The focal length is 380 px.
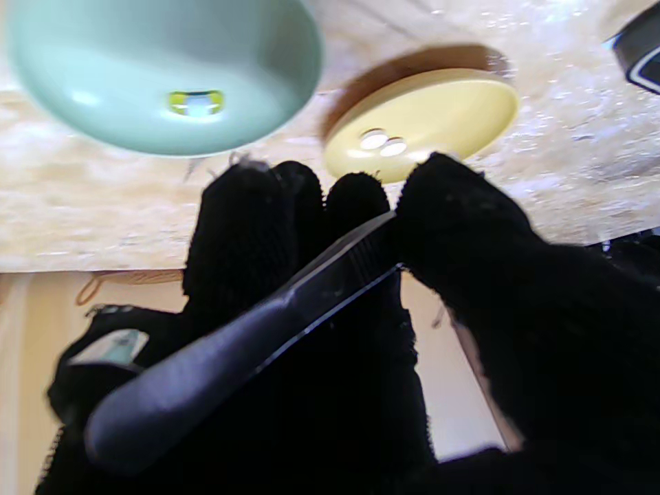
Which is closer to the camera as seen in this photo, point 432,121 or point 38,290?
point 432,121

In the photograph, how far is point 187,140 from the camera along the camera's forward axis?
0.166m

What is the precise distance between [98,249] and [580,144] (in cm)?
41.7

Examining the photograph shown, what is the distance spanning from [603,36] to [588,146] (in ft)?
0.499

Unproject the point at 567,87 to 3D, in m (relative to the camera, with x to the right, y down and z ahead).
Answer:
(0.132, -0.090, 0.220)

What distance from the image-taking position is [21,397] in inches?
12.14

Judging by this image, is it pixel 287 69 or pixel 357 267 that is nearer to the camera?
pixel 357 267

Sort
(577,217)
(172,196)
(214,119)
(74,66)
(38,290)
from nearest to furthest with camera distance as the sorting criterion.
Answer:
(74,66) → (214,119) → (172,196) → (38,290) → (577,217)

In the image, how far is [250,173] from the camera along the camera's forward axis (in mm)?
82

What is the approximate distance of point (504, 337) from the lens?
6.3 cm

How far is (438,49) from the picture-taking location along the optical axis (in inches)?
6.60

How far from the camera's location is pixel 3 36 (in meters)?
0.116

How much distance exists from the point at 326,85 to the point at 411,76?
0.126ft

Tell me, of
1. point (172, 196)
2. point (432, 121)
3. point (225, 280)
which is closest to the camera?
point (225, 280)

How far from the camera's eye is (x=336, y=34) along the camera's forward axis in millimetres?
148

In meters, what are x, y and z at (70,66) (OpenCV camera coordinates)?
(-0.088, -0.061, 0.119)

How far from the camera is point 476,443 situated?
1.962ft

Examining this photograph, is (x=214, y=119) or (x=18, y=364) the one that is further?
(x=18, y=364)

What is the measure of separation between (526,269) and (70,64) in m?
0.147

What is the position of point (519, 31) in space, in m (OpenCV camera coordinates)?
(0.081, -0.093, 0.167)

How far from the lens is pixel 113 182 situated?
0.738ft

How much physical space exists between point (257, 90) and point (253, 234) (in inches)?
3.94

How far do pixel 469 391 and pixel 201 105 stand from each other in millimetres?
642
